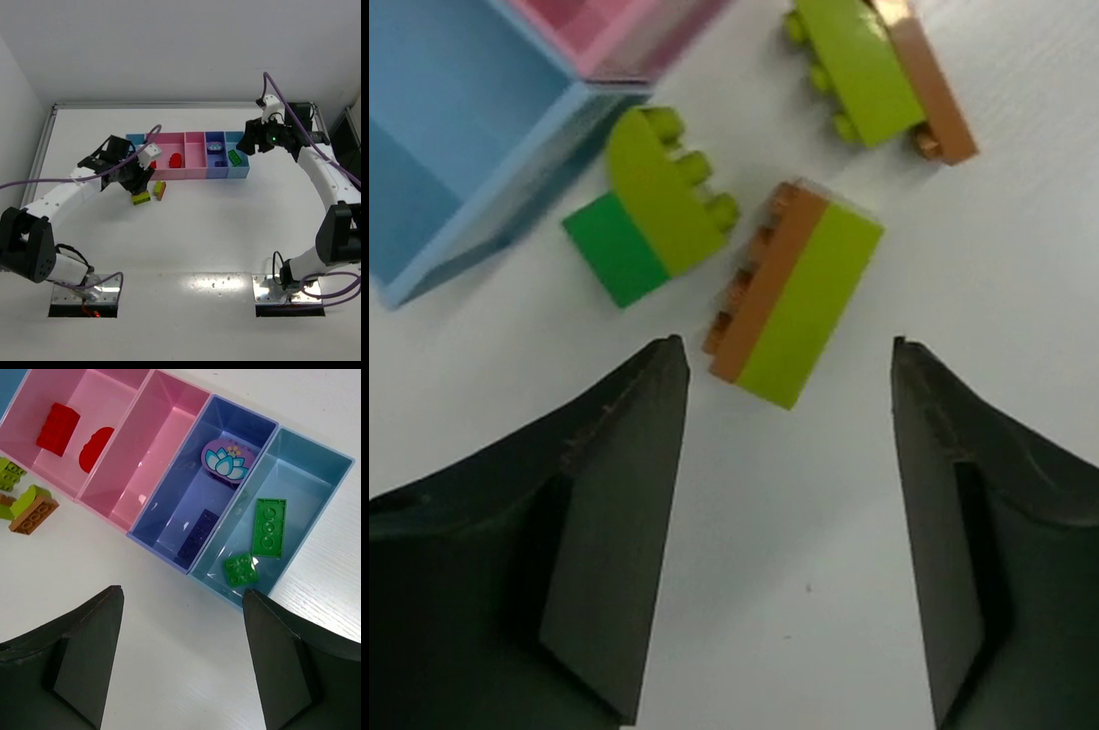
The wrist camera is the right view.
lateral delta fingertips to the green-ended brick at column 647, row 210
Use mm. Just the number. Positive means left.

43

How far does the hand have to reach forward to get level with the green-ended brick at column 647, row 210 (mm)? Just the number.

73

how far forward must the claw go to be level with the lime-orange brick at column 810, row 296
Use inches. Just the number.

2.3

